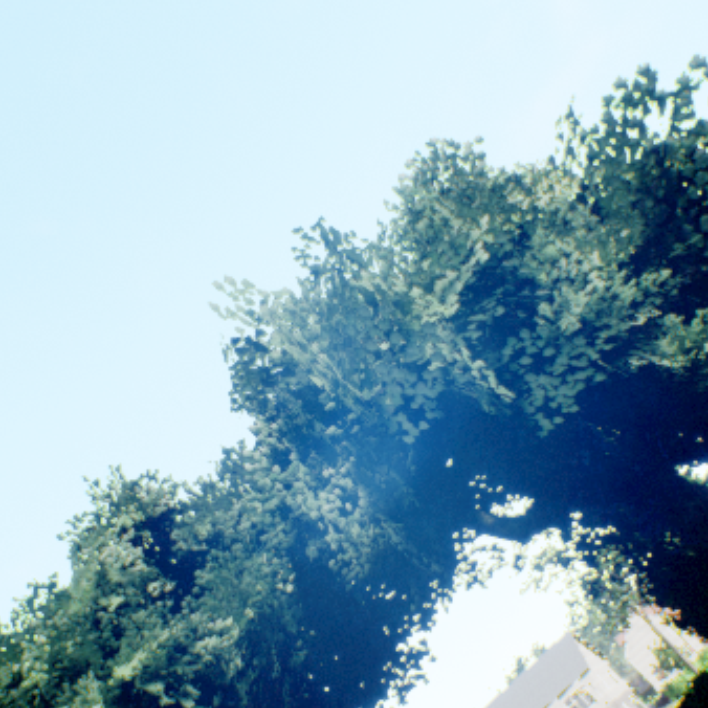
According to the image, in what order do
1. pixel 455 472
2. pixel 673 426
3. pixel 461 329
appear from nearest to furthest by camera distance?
pixel 461 329 < pixel 673 426 < pixel 455 472

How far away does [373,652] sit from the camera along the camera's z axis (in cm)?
3747

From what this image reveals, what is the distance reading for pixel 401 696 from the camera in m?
38.4

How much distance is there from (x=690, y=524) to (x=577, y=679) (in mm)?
49528

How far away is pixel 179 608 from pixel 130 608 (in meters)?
5.74

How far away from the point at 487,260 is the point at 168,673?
967 inches

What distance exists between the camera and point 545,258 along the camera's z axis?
20831mm

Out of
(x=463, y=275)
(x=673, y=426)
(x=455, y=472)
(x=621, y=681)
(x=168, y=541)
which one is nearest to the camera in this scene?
(x=463, y=275)

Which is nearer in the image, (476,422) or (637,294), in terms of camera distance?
(637,294)

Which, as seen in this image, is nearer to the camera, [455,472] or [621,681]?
[455,472]

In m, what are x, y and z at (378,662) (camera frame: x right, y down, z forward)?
(1.30, 17.18, 35.65)

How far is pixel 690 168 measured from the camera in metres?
21.0

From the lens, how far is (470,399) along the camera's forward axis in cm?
1963

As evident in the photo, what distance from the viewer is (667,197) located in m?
21.9

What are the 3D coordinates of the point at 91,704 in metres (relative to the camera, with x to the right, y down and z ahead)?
(-10.73, 14.36, 25.83)

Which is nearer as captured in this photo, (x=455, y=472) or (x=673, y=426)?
(x=673, y=426)

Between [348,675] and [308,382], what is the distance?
2007cm

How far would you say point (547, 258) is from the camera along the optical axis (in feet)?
68.3

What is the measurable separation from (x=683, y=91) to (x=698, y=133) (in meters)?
2.34

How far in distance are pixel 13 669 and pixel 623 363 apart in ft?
105

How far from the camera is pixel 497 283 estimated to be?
60.9 feet

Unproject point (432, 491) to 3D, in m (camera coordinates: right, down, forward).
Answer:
(2.90, 5.23, 24.72)

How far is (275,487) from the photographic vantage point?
23.9m
